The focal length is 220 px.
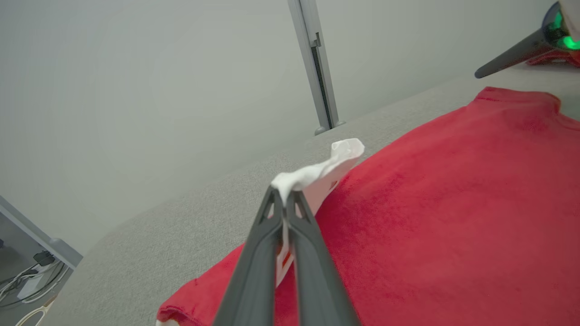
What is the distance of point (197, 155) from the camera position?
670 millimetres

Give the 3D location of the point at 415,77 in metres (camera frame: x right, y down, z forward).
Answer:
(0.396, -0.303, 0.686)

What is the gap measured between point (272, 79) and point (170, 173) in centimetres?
41.5

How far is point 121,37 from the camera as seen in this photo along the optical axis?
49.5cm

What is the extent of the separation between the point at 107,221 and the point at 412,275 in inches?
34.68

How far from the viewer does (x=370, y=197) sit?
7.82 inches

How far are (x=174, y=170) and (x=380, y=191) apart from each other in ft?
2.123

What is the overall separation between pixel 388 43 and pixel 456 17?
0.746 feet

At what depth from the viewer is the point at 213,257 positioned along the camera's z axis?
0.740 ft

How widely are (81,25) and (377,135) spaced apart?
0.673 meters

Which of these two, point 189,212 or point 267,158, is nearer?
point 189,212

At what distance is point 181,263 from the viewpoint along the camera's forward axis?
23.6cm

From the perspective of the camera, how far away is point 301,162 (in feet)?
1.069

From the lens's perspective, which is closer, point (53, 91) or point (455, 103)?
point (455, 103)

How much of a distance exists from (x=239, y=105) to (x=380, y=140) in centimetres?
44.8

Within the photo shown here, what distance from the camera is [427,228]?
0.167m

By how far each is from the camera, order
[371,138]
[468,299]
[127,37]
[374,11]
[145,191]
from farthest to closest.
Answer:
[145,191]
[374,11]
[127,37]
[371,138]
[468,299]

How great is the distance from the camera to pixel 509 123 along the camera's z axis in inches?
8.31

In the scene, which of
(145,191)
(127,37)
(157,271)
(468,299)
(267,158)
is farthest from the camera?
(145,191)

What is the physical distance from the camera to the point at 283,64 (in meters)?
0.605

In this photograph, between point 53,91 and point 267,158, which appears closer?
point 267,158

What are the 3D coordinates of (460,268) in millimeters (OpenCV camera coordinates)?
(108, 60, 136)

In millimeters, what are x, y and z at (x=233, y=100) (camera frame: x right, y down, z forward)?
(-158, -205, 621)
